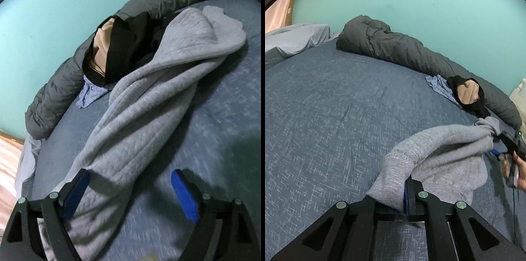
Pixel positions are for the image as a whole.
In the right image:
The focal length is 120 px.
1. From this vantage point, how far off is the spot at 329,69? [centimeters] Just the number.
40.0
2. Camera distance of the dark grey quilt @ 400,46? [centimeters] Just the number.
56.7
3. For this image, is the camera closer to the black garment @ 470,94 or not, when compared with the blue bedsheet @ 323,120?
no
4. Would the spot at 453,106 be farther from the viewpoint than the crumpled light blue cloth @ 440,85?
no
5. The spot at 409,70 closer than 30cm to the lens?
no
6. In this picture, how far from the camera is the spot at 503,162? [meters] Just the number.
0.316
